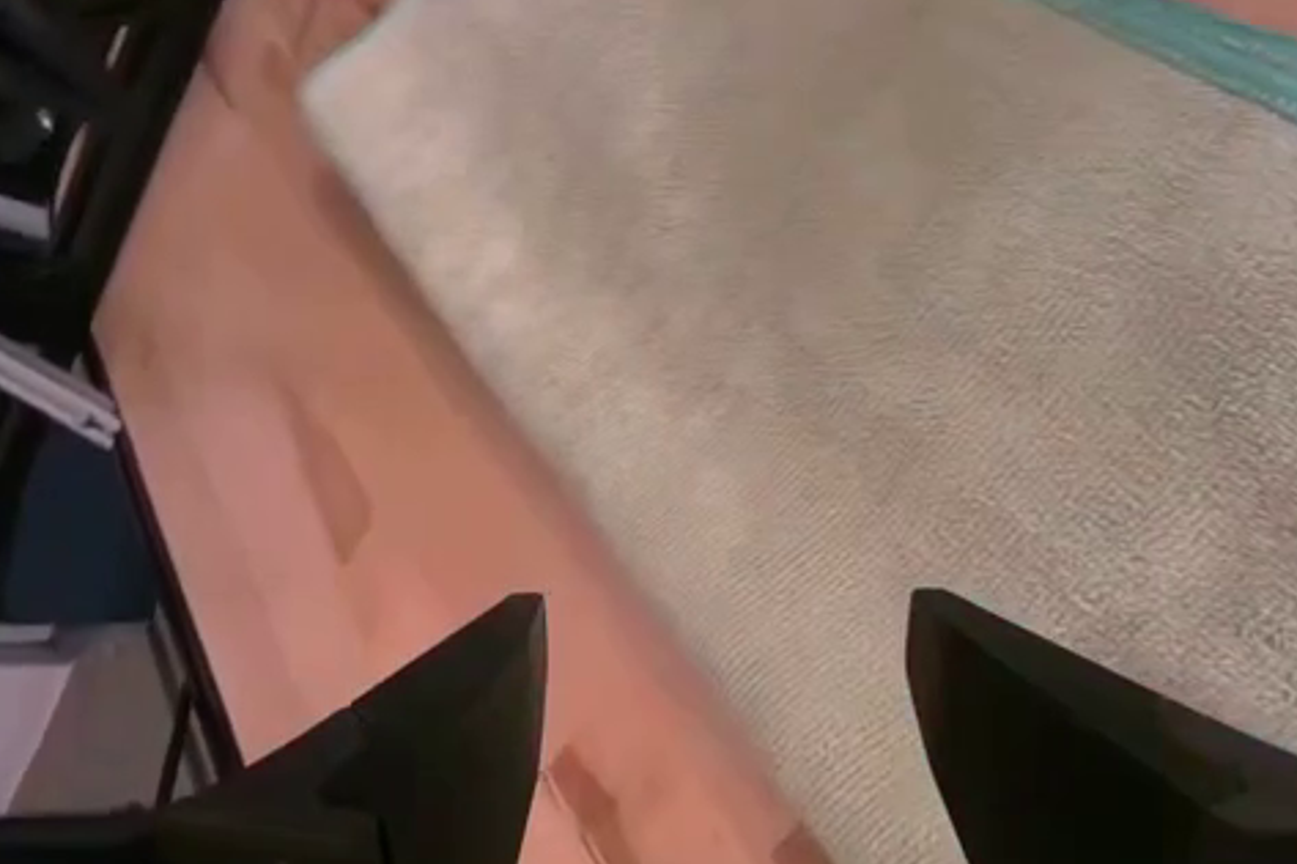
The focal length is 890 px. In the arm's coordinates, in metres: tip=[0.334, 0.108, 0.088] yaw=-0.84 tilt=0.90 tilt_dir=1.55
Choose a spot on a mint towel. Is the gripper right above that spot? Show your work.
Mint towel: at (1048, 366)
Spot straight below the gripper: (1031, 644)
Error right in the picture ≈ 0.009 m
Error up in the picture ≈ 0.056 m
Picture right, in the arm's axes = (cos(yaw), sin(yaw)) = (cos(-0.84), sin(-0.84)) = (0.667, -0.745)
Picture up, in the arm's axes = (-sin(yaw), cos(yaw)) = (0.745, 0.667)
Move = error right × picture right + error up × picture up = 0.009 × (0.667, -0.745) + 0.056 × (0.745, 0.667) = (0.048, 0.031) m
New position = tip + move = (0.334, 0.108) + (0.048, 0.031) = (0.382, 0.139) m
Length of the move = √(0.048² + 0.031²) = 0.057 m
Lined up (within 0.02 m)? 0.057 ≥ 0.02, so no
